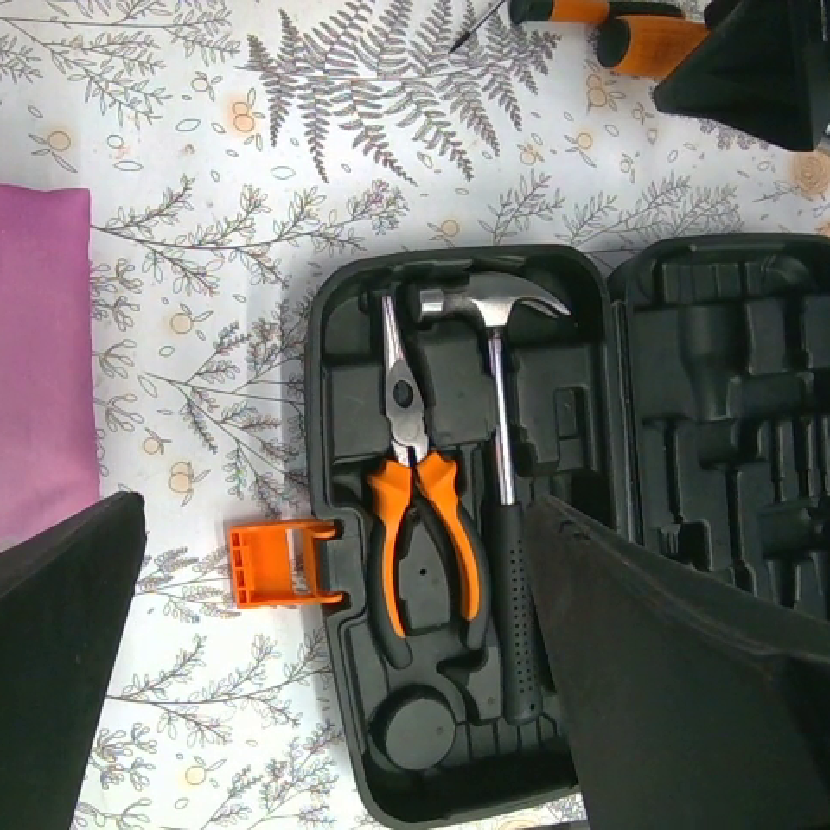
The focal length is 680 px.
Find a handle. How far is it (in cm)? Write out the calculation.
Location: (514, 612)
Edge pixels: (506, 506), (526, 721)
Apparent size = √((526 − 506)² + (721 − 506)²) = 216 px
Real size ≈ 10.2 cm
Depth = focal length × real size ÷ apparent size = 680 × 10.2 ÷ 216 = 32.1 cm
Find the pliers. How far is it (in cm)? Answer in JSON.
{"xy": [403, 405], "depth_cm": 29.5}
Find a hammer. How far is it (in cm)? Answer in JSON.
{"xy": [488, 301], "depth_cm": 30.0}
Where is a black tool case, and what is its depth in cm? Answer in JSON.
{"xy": [695, 407], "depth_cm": 34.2}
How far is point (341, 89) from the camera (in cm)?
30.7
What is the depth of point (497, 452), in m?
0.305
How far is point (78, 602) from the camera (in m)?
0.113
